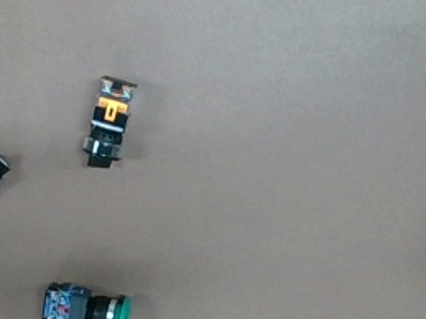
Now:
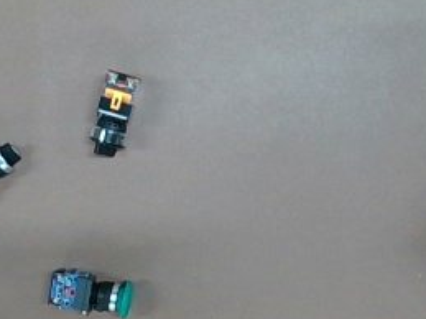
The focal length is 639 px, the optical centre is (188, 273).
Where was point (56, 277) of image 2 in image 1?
[50, 294]
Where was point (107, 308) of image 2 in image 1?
out of view
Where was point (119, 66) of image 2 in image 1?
[113, 71]
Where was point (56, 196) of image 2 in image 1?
[48, 208]
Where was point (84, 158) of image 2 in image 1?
[77, 169]
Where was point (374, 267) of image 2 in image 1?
[382, 281]
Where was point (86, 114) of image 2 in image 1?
[78, 121]
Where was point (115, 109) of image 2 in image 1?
[110, 120]
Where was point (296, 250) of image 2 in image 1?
[302, 264]
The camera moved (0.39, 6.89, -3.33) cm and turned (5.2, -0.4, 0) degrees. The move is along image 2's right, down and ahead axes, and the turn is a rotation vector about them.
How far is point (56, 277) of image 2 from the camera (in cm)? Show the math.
Match in image 1: (50, 294)
Lens distortion: small
Without the rotation = (50, 294) rotated by (-5.2, 0.4, 0) degrees = (54, 352)
Shift in y = 352 − 277 = 75 px
Pixels from centre = 352 − 273 = 79 px
Depth = (focal length × move down − pixels from centre × move ahead) ÷ shift = (639 × 6.89 − 79 × (-3.33)) ÷ 75 = (4402.71 − (-263.07)) ÷ 75 = 4665.78 ÷ 75 = 62.2 cm
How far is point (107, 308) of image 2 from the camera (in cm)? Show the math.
Match in image 1: out of view, so can't triangulate
Depth ≈ 62.0 cm
